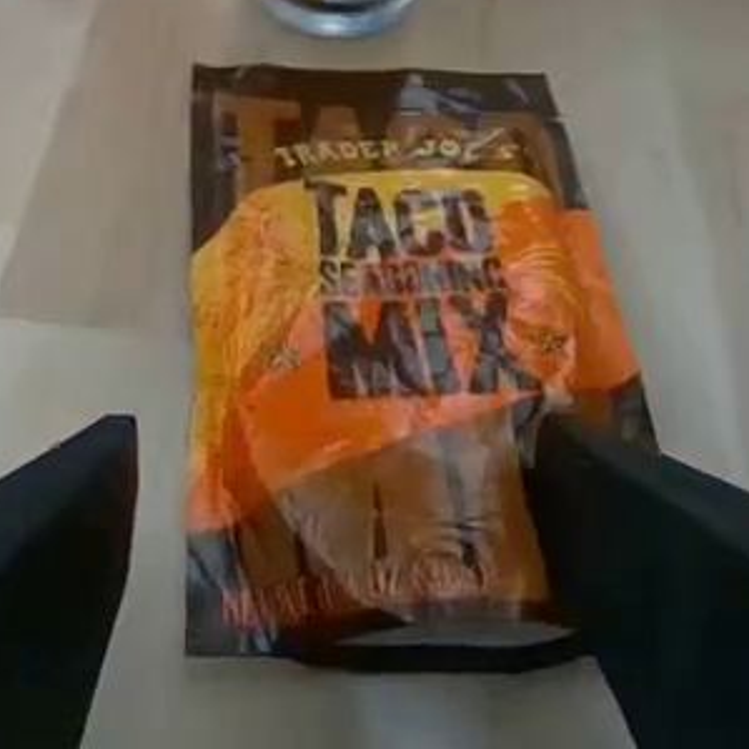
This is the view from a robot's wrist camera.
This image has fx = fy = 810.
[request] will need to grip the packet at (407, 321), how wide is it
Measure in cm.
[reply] Around 7.4 centimeters, I'd say.
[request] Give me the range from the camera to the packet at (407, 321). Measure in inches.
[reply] The packet at (407, 321) sits about 5.4 inches away.
